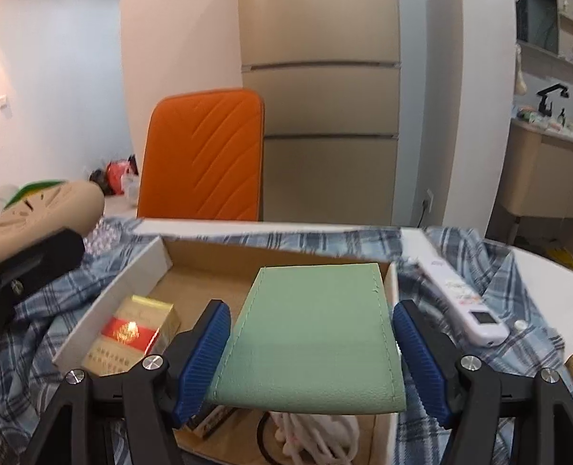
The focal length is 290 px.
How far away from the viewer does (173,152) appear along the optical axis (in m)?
0.62

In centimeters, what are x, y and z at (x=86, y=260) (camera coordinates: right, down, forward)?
(-27.2, 3.9, 32.6)

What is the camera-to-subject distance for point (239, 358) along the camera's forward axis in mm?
103

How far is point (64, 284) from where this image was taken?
0.27m

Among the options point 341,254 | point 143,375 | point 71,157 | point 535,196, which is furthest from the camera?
point 71,157

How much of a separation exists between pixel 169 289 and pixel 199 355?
22.3 centimetres

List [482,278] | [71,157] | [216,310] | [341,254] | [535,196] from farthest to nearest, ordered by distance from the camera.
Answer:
[71,157]
[535,196]
[341,254]
[482,278]
[216,310]

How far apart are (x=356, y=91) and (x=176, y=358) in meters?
0.94

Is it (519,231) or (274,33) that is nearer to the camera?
(274,33)

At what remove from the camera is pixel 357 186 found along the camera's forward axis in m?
1.01

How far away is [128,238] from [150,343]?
22.9 centimetres

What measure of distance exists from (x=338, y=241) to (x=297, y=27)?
2.527 feet

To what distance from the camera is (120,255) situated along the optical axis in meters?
0.35

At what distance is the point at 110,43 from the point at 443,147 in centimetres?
340.2

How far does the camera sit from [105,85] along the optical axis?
8.020ft

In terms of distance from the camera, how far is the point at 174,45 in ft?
4.15

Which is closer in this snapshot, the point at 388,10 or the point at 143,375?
the point at 143,375

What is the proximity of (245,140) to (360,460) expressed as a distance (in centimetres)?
50.5

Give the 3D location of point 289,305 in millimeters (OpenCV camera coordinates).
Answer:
(1, 33, 128)

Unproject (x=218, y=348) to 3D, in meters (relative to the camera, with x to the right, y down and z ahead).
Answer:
(-0.026, 0.043, 0.101)

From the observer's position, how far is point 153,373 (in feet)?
0.24

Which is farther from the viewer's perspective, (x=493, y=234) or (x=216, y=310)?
(x=493, y=234)

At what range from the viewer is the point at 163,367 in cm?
7.5
